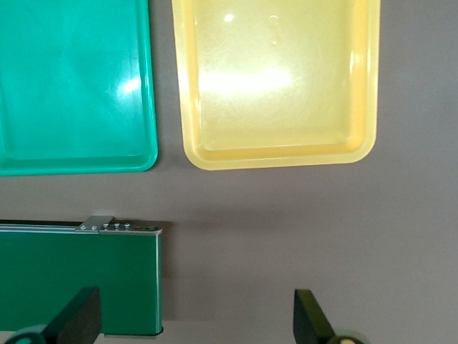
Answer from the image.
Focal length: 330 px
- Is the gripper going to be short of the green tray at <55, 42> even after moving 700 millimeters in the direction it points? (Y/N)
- N
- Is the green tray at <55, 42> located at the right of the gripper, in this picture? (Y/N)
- N
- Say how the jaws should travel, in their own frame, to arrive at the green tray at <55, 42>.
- left by 219 millimeters, up by 212 millimeters and forward by 323 millimeters
